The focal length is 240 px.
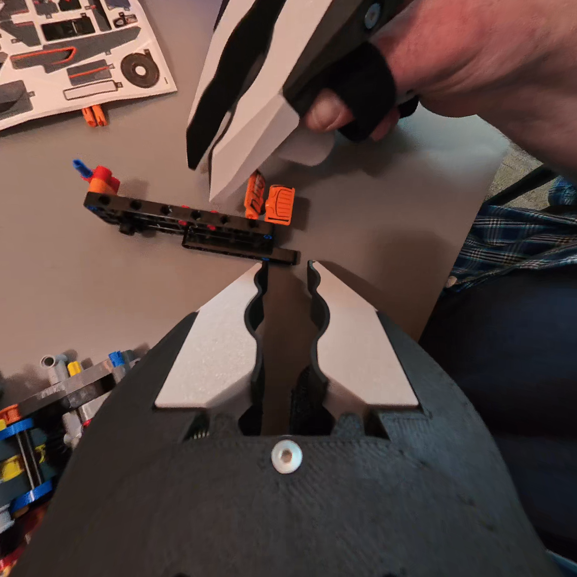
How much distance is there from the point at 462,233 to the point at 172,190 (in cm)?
20.6

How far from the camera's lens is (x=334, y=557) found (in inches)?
1.48

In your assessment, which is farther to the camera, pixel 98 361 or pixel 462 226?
pixel 462 226

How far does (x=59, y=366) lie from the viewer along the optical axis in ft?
0.415

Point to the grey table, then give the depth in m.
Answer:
[62, 296], 0.139 m

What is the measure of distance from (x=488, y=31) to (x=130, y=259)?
8.03 inches

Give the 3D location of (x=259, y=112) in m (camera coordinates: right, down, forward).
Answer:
(-0.012, -0.074, 0.102)

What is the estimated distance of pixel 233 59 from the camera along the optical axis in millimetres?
123

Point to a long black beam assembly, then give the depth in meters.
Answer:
[178, 218], 0.132 meters

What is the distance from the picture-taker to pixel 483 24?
0.317 ft

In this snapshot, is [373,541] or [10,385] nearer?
[373,541]

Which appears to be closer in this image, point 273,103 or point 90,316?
point 273,103

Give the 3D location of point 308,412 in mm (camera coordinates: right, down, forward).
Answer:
(12, 72, 141)

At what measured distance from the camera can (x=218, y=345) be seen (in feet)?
0.261

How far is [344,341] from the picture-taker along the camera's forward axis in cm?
8.1

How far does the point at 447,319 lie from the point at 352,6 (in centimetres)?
16.6

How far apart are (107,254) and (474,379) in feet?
0.734

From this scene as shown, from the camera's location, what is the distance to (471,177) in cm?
18.7

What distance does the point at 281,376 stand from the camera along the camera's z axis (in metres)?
0.143
